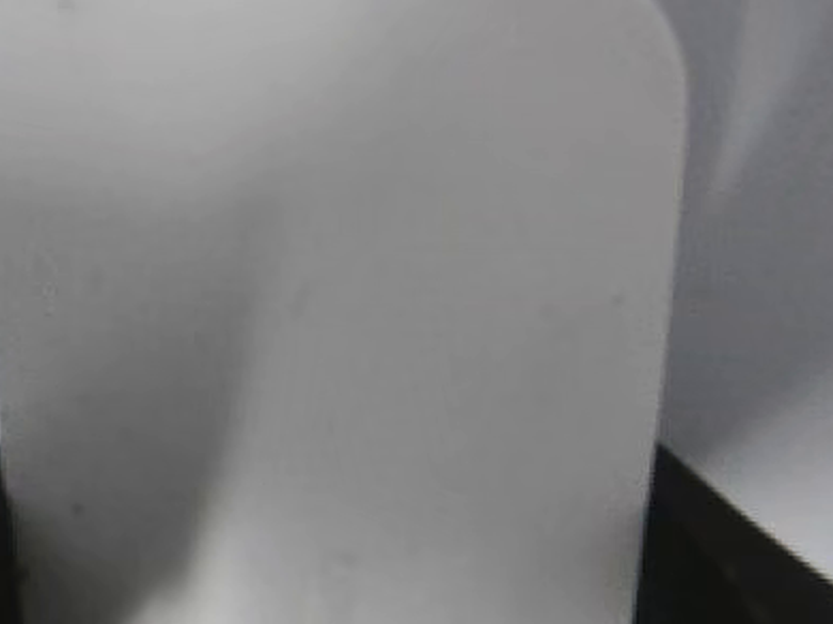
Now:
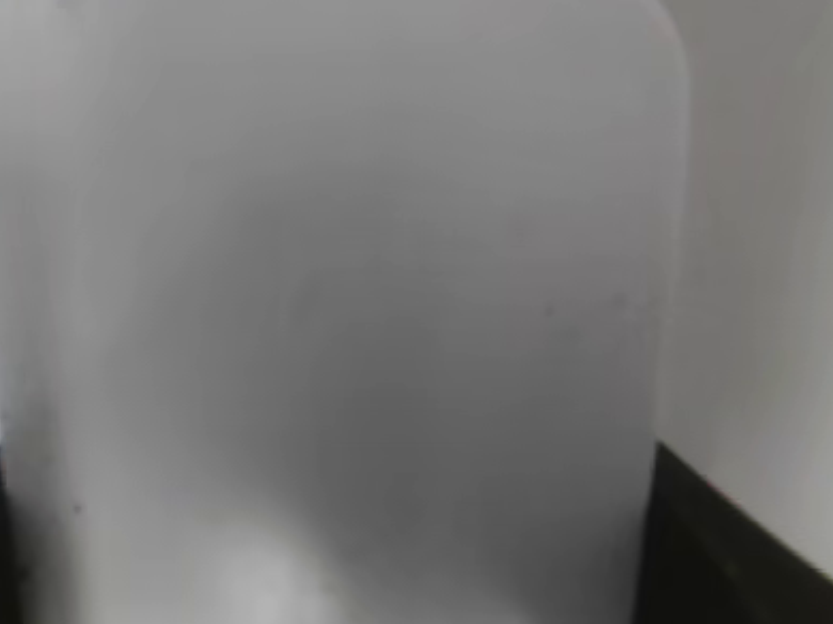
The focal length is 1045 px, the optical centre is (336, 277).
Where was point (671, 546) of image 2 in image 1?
on the gripper
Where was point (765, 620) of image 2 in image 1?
on the gripper
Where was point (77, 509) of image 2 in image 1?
moved
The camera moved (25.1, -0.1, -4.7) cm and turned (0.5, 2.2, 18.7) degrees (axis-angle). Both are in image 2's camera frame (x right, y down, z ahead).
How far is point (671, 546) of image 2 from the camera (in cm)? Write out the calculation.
Match in image 1: it moves with the camera, so can't triangulate
Estimated depth: about 9.1 cm
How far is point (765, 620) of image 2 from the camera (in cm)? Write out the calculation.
Match in image 1: it moves with the camera, so can't triangulate
Estimated depth: about 7.8 cm
